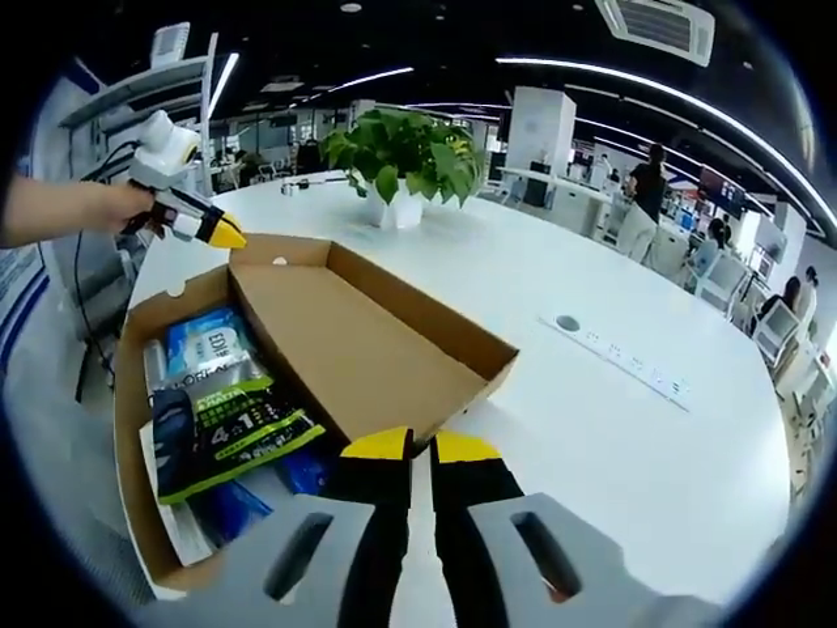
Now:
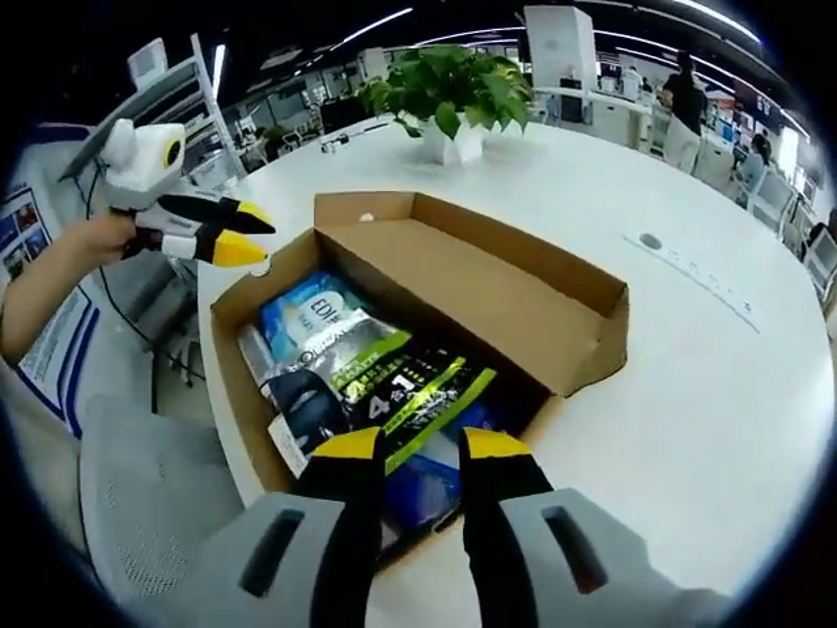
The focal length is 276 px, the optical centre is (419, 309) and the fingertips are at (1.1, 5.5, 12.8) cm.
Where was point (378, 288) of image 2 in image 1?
[261, 334]
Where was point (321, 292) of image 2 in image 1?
[222, 326]
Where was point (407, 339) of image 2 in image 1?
[268, 385]
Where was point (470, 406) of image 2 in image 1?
[291, 453]
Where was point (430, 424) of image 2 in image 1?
[251, 461]
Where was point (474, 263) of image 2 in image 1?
[364, 318]
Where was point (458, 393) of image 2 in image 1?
[285, 440]
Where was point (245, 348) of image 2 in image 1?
[147, 359]
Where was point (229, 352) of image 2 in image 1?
[133, 359]
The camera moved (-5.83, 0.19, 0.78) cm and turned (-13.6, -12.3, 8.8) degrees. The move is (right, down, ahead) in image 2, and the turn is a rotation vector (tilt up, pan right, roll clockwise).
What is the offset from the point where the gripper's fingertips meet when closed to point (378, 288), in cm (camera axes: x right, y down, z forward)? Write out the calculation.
Match in image 1: (261, 334)
Lens distortion: too large to triangulate
Depth ≈ 23.4 cm
Right of the camera = (x - centre x) * depth / focal length = (378 - 419) * 23.4 / 276 = -3.5 cm
Down from the camera = (y - centre y) * depth / focal length = (288 - 309) * 23.4 / 276 = -1.8 cm
Offset = (right, down, depth) - fingertips = (-3.5, -1.8, 23.4) - (1.1, 5.5, 12.8) = (-4.6, -7.3, 10.6) cm
If I closed now, would that point be between the fingertips? no
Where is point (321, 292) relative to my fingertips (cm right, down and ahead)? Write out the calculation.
Match in image 1: (222, 326)
Lens distortion: too large to triangulate
Depth ≈ 30.0 cm
Right of the camera ≈ -11.2 cm
Down from the camera ≈ -1.9 cm
Offset = (right, down, depth) - fingertips = (-11.2, -1.9, 30.0) - (1.1, 5.5, 12.8) = (-12.3, -7.4, 17.2) cm
If I closed now, would that point be between the fingertips? no
